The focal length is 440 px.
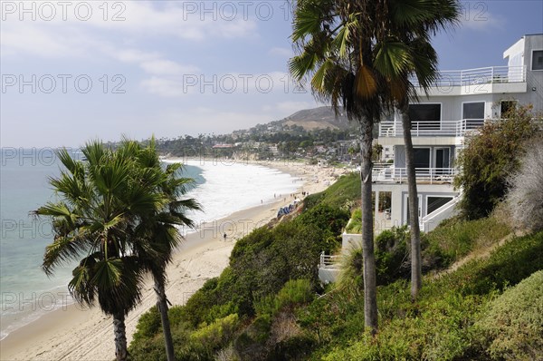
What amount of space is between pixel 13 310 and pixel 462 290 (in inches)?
1021

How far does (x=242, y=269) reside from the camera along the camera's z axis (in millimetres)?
17469

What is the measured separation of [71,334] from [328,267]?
14.1 meters

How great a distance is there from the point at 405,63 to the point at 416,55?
790mm

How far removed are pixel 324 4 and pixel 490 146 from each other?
10.1m

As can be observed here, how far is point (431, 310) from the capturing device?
7.28 m

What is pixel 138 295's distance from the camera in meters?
8.09

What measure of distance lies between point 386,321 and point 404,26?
553cm

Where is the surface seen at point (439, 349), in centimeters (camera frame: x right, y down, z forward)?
(219, 221, 573)

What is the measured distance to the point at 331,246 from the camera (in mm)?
18203

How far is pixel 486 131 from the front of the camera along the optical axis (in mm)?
15703

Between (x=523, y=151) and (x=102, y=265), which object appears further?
(x=523, y=151)

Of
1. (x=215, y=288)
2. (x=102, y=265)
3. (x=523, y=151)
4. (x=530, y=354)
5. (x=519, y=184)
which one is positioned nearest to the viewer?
(x=530, y=354)

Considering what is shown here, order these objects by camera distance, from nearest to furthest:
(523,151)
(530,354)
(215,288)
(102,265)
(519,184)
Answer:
(530,354)
(102,265)
(519,184)
(523,151)
(215,288)

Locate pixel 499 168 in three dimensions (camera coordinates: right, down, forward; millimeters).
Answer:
(7691, -413, 14812)

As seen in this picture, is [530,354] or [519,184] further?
[519,184]

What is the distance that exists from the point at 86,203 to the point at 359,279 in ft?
26.1

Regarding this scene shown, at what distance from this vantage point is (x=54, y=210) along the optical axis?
7.91 meters

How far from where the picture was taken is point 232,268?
1855cm

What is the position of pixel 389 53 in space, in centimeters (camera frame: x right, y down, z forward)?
(202, -216, 750)

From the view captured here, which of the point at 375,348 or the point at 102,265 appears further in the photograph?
the point at 102,265

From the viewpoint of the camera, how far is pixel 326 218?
72.9ft

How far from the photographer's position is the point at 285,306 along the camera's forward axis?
13.1m
